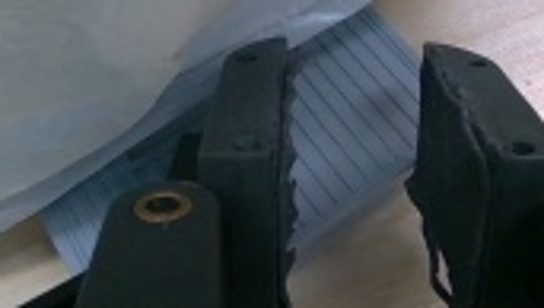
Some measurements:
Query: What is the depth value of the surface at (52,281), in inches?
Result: Looks like 4.4 in.
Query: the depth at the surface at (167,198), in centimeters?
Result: Maybe 6.9 cm.
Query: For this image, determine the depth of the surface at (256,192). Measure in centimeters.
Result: Its depth is about 7.2 cm.
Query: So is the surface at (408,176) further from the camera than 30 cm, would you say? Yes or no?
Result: no
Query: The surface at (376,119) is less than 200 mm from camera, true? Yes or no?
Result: yes
